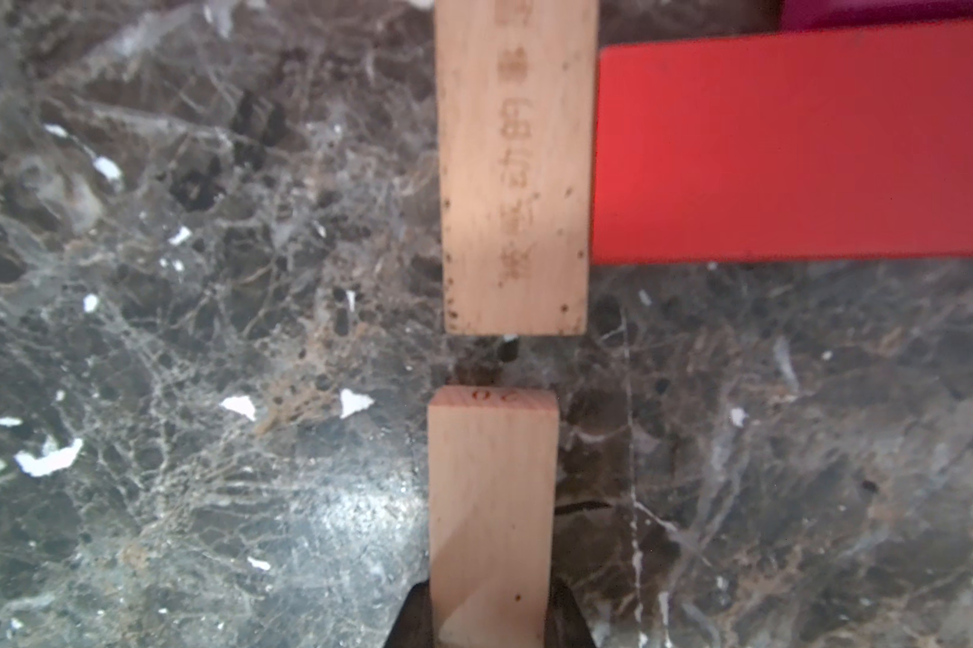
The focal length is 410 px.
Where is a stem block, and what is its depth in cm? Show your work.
Location: (515, 168)
Endpoints: (439, 167), (591, 167)
Apparent size = 591 - 439 = 152 px
Physical size ~ 2.5 cm
Distance from the camera = focal length * physical size / apparent size = 410 * 2.5 / 152 = 6.7 cm
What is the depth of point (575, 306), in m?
0.069
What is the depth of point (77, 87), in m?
0.084
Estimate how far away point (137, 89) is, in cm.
8.3
